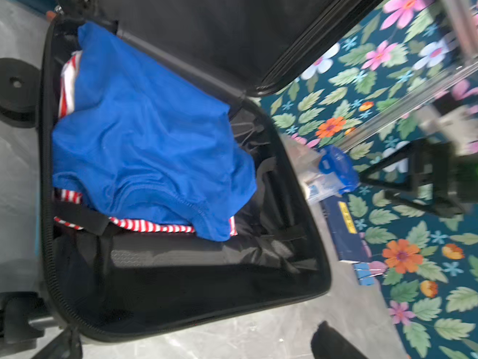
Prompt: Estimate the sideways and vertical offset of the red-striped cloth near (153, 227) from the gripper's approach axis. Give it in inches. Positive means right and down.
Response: -2.2, 2.8

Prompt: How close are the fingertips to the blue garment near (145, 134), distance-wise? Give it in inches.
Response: 9.6

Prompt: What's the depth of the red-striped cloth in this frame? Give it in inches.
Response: 11.8

